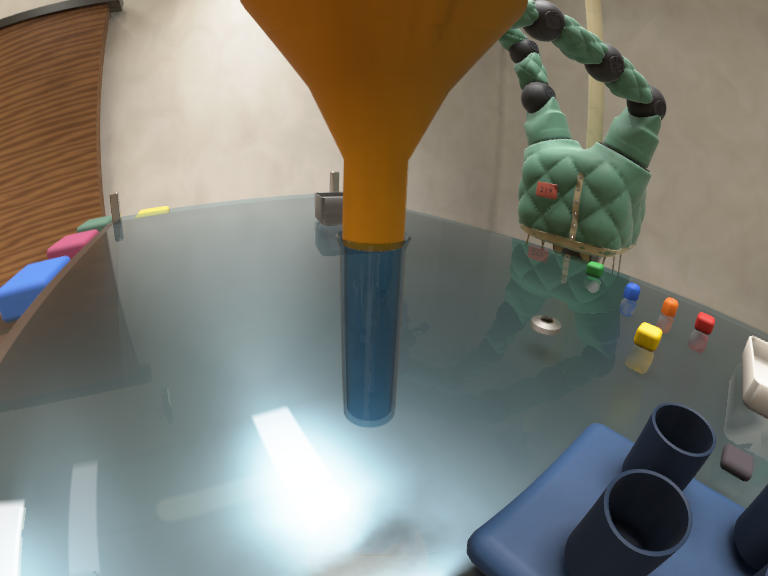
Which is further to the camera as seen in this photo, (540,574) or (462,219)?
(462,219)

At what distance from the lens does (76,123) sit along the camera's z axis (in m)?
1.549

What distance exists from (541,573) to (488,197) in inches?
193.41

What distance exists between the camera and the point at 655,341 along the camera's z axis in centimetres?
22.1

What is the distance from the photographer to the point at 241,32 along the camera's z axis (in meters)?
2.169

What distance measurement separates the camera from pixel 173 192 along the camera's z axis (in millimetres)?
2386

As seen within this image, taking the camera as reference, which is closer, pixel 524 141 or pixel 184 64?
pixel 184 64

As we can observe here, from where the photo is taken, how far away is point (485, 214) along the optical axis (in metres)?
4.637

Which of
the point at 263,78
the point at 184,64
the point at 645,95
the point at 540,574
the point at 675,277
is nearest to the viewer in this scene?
the point at 540,574

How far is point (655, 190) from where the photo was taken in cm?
270.1

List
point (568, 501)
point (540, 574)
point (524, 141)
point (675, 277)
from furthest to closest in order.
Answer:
point (524, 141) > point (675, 277) > point (568, 501) > point (540, 574)

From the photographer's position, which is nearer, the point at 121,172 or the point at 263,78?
the point at 121,172

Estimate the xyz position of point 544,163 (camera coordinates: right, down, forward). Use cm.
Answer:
(43.8, -34.0, 81.1)

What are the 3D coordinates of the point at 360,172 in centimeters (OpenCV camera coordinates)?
(-0.9, -4.3, 12.0)

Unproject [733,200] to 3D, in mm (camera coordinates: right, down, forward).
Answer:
(3420, -856, 1958)

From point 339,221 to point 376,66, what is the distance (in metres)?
0.550

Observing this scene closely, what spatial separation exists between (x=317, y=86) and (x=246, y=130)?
3.015 meters

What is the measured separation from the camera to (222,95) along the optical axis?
232.3cm

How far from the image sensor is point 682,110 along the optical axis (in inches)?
85.49

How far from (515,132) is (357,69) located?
4824mm

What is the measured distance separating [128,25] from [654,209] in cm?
528.4

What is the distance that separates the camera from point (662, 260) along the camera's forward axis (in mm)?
2786

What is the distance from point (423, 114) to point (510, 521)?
0.148m
